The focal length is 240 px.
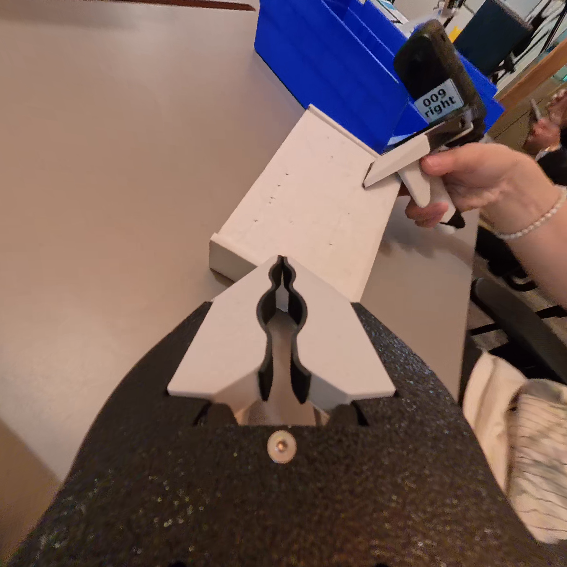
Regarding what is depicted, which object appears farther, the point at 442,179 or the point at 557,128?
the point at 557,128

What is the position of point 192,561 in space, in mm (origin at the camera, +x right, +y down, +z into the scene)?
(-14, 43, 37)

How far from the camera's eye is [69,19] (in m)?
0.25

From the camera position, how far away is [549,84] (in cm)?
320.4

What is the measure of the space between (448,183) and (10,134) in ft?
1.28

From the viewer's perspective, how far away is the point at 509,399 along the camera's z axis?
0.29m

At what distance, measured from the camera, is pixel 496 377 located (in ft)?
1.05

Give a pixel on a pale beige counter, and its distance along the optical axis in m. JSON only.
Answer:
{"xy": [107, 184], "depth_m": 0.186}

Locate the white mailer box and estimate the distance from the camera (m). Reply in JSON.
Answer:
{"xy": [306, 214], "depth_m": 0.173}

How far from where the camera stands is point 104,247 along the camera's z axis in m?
0.17

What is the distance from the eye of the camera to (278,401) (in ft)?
0.55

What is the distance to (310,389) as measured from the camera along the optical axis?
7.1 centimetres

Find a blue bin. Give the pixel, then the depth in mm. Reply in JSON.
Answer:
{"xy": [331, 58], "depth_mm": 301}

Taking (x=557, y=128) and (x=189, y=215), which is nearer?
(x=189, y=215)

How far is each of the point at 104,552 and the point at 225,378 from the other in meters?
0.04

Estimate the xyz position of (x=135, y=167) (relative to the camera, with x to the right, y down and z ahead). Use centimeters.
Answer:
(-12.6, -9.9, 20.3)

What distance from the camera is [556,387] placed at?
0.32 m

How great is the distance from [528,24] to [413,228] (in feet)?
3.01

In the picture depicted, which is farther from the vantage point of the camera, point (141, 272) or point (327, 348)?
point (141, 272)

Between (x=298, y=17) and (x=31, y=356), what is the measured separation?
17.79 inches
